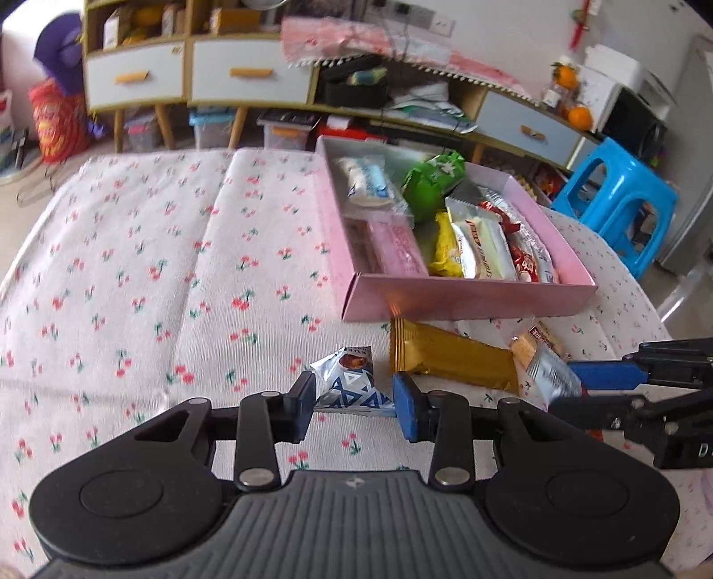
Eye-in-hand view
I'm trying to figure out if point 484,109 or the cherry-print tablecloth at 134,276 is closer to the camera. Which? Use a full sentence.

Between the cherry-print tablecloth at 134,276 and point 484,109, the nearer to the camera turns out to be the cherry-print tablecloth at 134,276.

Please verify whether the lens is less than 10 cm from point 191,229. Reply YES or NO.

NO

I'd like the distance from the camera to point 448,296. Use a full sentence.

Point 448,296 is at a depth of 21.7 cm.

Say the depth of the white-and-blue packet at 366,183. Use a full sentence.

The picture puts the white-and-blue packet at 366,183 at a depth of 24.8 cm.

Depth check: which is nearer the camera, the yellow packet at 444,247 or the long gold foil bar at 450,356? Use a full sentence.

Between the yellow packet at 444,247 and the long gold foil bar at 450,356, the one closer to the camera is the long gold foil bar.

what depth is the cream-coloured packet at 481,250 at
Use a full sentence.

The distance between the lens and the cream-coloured packet at 481,250 is 24.8 cm.

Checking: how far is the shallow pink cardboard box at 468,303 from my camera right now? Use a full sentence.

From where the picture was taken, the shallow pink cardboard box at 468,303 is about 23.0 cm away.

